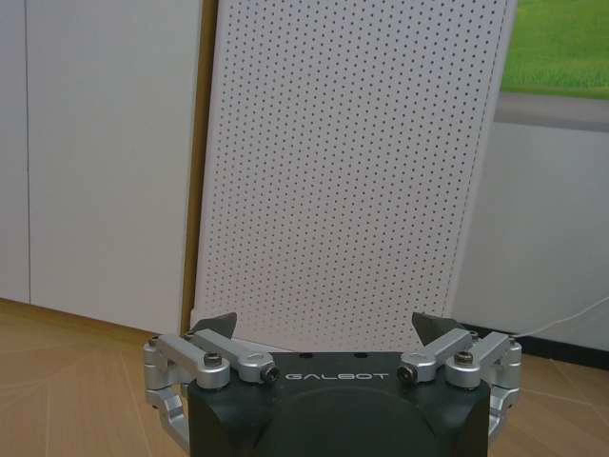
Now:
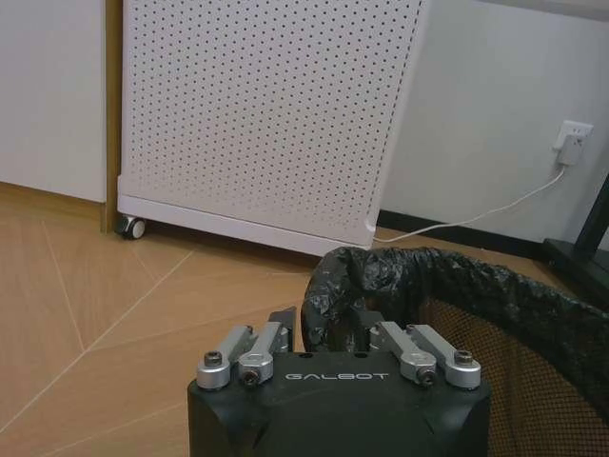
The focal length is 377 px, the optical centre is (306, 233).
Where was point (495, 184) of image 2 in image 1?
[556, 291]
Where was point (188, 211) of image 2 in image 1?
[256, 345]
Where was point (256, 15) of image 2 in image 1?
[322, 174]
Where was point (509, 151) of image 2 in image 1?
[567, 259]
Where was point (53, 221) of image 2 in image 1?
[129, 352]
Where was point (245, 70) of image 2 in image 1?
[311, 220]
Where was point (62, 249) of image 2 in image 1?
[139, 388]
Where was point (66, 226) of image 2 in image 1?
[140, 357]
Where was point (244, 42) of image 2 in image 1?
[310, 196]
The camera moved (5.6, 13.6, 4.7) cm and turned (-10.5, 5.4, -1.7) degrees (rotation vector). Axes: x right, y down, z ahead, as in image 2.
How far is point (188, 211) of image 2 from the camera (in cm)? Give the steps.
In image 1: (256, 345)
Lens distortion: small
Corrected for the turn = (256, 345) rotated by (10.5, -5.4, 1.7) degrees = (219, 272)
Shift in y = 272 - 211 = 61 px
Pixels from centre = 272 - 233 = 39 px
Depth = (focal length · move down - pixels from centre · move ahead) / shift = (377 · 13.6 - 39 · 4.7) / 61 = (5127.2 - 183.3) / 61 = 4943.9 / 61 = 81.0 cm
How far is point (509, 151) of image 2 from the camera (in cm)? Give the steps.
In image 1: (567, 259)
Lens distortion: small
Corrected for the turn = (567, 259) rotated by (10.5, -5.4, 1.7) degrees = (518, 197)
Shift in y = 197 - 151 = 46 px
Pixels from centre = 197 - 233 = -36 px
Depth = (focal length · move down - pixels from centre · move ahead) / shift = (377 · 13.6 - (-36) · 4.7) / 46 = (5127.2 - (-169.2)) / 46 = 5296.4 / 46 = 115.1 cm
